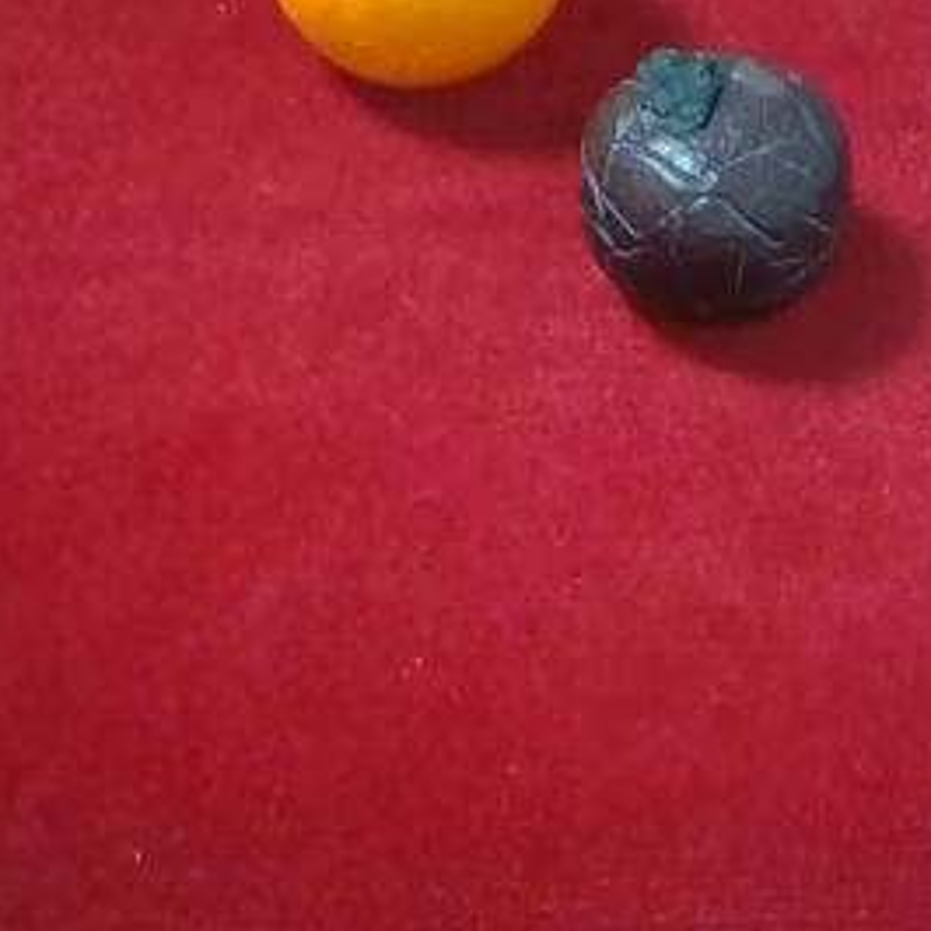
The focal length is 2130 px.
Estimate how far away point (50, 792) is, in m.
0.393
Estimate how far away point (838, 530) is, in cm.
43.9
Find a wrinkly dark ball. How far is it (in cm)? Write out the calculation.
Pixel: (715, 166)
Endpoints: (715, 54), (715, 320)
Size in the image = 320 − 54 = 266 px
Physical size ≈ 5.6 cm
Distance = focal length × physical size / size in the image = 2130 × 5.6 / 266 = 44.8 cm
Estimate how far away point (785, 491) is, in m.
0.444
